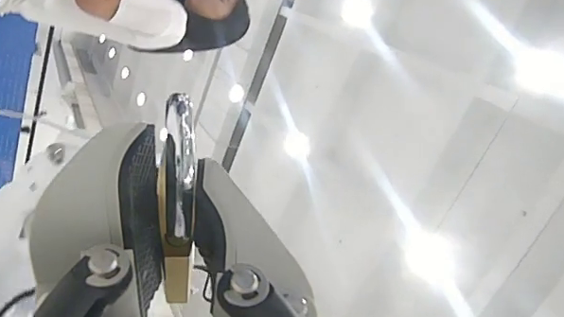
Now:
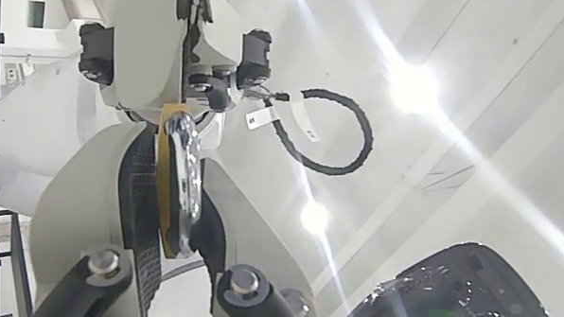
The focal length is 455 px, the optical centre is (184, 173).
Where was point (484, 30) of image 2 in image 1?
[491, 203]
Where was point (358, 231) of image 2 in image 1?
out of view
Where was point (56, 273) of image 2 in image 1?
on the gripper
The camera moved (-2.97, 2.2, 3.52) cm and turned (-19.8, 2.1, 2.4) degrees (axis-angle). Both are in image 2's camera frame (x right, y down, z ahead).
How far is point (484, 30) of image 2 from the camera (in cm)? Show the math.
In image 1: (491, 203)
Lens distortion: too large to triangulate
Estimated depth ≈ 272.7 cm
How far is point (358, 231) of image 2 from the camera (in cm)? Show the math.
In image 1: out of view, so can't triangulate
Estimated depth ≈ 376.3 cm
